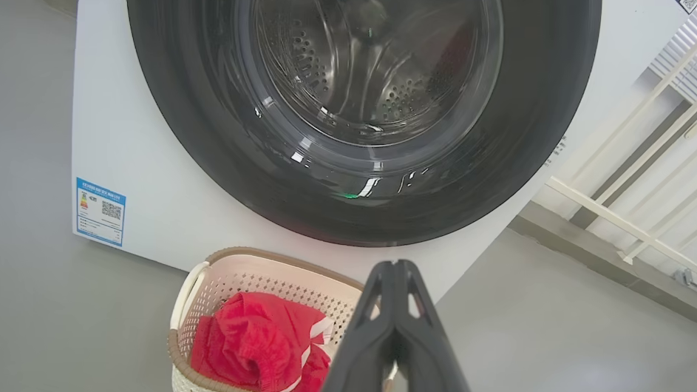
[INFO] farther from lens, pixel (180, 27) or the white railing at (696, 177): white railing at (696, 177)
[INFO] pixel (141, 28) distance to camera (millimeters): 391
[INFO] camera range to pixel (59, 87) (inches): 35.1
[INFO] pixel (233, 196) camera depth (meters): 0.498
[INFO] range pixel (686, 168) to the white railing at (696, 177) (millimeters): 76
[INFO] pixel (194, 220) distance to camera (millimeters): 562
